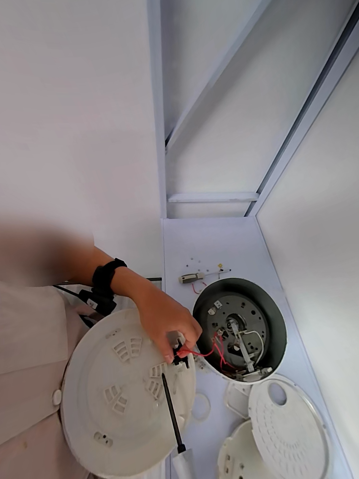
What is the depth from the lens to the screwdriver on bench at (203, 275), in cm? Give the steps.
Edges: (178, 280), (230, 271)
Physical span across the line of sight ≈ 17.7 cm
Span in the image = √((230 - 178)² + (280 - 271)²) = 53 px
Focal length ≈ 180 px
Distance = focal length · physical span / span in the image = 180 · 17.7 / 53 = 60.1 cm
